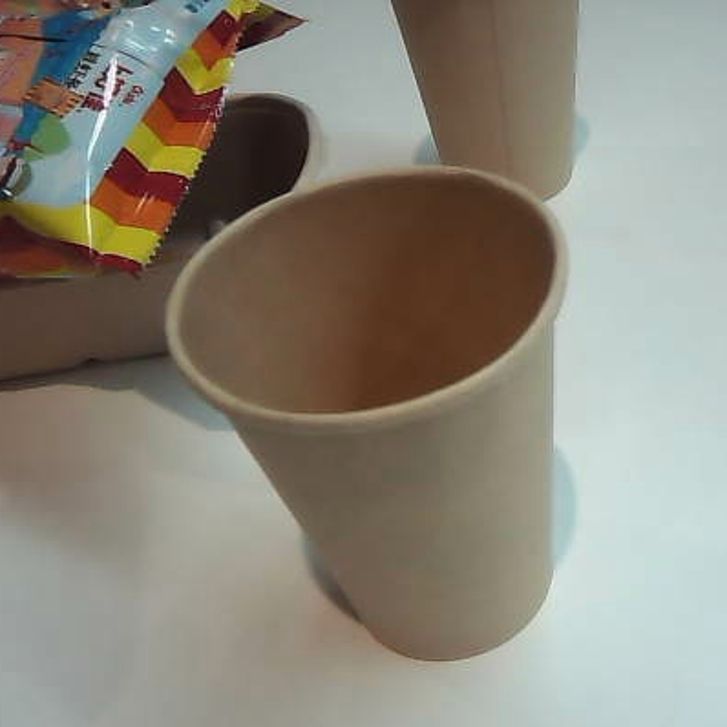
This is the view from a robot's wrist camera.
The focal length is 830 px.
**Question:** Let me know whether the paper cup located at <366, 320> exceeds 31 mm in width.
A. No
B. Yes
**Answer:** B.

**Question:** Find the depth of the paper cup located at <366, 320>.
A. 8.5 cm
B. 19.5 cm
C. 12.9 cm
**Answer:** B.

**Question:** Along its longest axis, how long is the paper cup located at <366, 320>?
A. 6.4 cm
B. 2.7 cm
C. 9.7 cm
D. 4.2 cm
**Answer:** C.

